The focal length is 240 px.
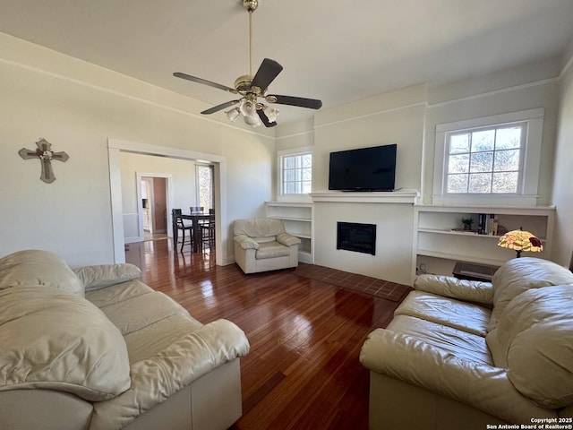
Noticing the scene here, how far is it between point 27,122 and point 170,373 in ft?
10.7

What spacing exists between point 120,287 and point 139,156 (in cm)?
621

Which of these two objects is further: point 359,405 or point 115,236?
point 115,236

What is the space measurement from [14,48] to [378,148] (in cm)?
459

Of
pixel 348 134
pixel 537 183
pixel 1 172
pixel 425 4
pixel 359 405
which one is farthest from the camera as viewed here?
pixel 348 134

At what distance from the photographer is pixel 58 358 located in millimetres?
764

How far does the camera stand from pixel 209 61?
2855 mm

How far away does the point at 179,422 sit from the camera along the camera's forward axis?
3.54 ft

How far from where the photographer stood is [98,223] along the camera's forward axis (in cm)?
309

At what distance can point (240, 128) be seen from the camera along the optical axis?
477 centimetres

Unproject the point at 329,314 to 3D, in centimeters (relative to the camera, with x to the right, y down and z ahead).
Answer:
(49, 116, 273)

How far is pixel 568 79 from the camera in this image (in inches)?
96.6

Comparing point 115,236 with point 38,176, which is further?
point 115,236

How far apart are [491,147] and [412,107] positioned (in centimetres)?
118

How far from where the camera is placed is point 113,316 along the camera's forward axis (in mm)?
1740

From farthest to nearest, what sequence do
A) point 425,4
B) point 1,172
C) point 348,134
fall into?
1. point 348,134
2. point 1,172
3. point 425,4

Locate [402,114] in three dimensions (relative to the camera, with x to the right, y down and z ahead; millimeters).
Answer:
(1793, -1558, 3637)

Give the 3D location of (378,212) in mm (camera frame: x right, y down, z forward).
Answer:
(1516, -37, 3883)

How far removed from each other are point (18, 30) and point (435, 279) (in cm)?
475

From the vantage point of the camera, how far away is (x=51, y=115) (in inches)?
107

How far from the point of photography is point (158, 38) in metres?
2.46

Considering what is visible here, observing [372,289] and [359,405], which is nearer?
[359,405]

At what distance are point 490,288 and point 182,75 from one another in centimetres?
304
